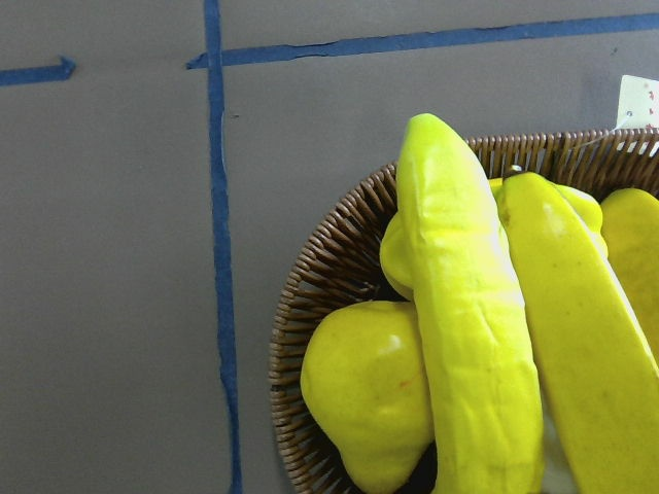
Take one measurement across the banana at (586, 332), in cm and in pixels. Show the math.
True size ~ 3.6 cm
Edges: (534, 350), (635, 317)
Size in the image = sqrt((635 - 534)**2 + (350 - 317)**2) = 106 px
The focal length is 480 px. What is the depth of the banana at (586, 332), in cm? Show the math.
Depth = focal length * true size / size in the image = 480 * 3.6 / 106 = 16.3 cm
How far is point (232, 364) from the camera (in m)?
0.276
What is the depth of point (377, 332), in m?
0.196
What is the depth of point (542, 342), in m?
0.170
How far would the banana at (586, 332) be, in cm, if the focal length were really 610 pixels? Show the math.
Depth = focal length * true size / size in the image = 610 * 3.6 / 106 = 20.7 cm
